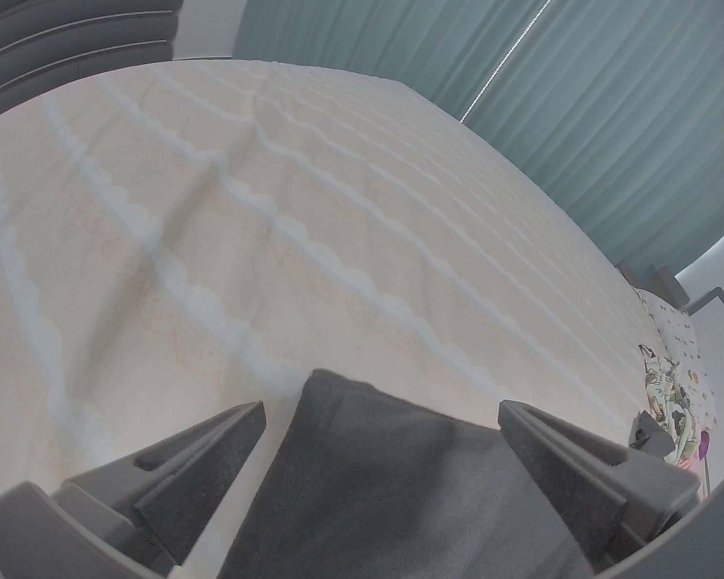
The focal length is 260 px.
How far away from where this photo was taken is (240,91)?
0.270 metres

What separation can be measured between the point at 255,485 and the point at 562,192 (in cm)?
165.9

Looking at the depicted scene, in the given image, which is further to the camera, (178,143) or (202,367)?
(178,143)

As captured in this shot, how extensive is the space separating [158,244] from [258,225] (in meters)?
0.063

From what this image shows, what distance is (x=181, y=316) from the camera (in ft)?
0.362

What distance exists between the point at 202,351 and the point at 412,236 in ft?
0.610

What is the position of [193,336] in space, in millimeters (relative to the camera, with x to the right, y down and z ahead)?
(-80, 22, 108)

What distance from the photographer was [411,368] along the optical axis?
149 mm

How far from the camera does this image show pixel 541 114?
940 millimetres

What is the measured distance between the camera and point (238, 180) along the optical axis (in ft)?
0.573

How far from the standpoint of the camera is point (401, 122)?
44.9 cm

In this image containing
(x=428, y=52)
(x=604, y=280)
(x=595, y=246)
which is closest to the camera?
(x=604, y=280)

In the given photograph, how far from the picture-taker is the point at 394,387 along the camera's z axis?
0.137 metres

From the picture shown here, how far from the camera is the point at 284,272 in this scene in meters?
0.150

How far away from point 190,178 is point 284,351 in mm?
141

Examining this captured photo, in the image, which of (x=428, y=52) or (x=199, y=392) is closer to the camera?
(x=199, y=392)

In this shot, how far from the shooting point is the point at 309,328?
13.7cm

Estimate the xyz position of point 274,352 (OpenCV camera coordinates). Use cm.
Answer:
(-4.3, 3.1, 12.1)

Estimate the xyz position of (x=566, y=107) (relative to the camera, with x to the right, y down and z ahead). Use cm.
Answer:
(100.4, -90.6, 85.7)

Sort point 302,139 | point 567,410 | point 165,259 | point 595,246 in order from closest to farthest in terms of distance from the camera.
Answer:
point 165,259, point 567,410, point 302,139, point 595,246

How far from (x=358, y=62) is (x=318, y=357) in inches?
69.63

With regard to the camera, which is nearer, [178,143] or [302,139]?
[178,143]

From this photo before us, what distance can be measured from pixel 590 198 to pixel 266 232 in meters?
1.664
